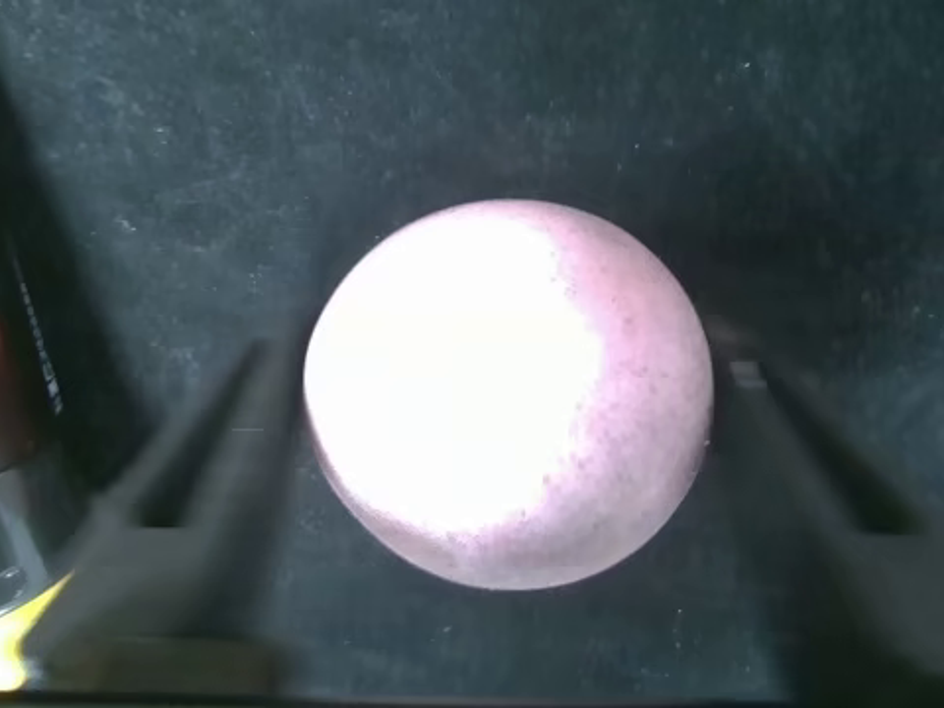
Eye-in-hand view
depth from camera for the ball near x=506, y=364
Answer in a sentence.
From where the picture was taken, the ball near x=506, y=364 is about 0.083 metres away.
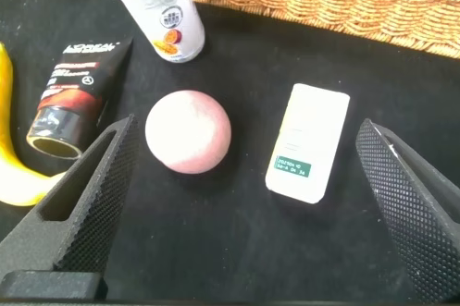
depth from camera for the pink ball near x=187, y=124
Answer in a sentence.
From where the picture was taken, the pink ball near x=187, y=124 is about 0.223 metres away.
